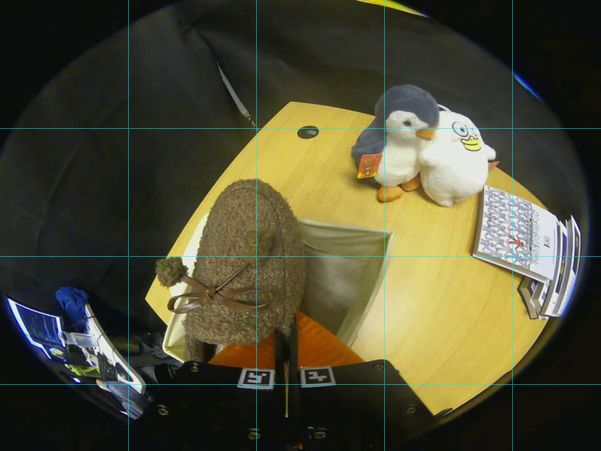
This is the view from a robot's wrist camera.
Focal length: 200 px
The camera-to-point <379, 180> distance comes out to 332mm.
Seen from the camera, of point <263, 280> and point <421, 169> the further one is point <421, 169>.
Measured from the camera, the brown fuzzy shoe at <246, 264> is 120mm away.
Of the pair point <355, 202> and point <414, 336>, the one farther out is point <355, 202>.
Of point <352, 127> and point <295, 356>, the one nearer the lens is point <295, 356>.
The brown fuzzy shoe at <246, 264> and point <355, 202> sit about 310mm from each other.
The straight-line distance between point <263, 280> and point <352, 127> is 511mm.
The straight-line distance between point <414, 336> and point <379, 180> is 316mm.
